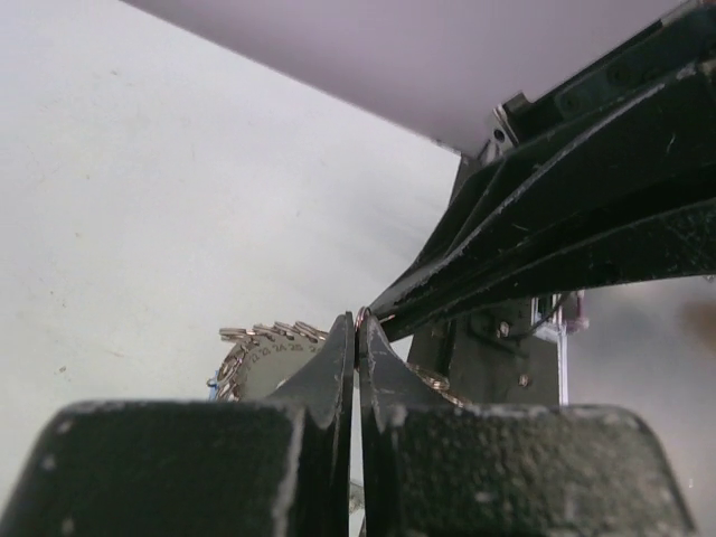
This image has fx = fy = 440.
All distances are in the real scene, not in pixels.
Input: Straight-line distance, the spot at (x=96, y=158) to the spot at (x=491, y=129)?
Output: 43.6 centimeters.
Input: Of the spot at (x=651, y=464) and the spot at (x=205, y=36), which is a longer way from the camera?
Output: The spot at (x=205, y=36).
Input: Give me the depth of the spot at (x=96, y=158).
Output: 45.5 centimeters.
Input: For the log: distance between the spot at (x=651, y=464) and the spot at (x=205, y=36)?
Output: 87.3 centimeters.
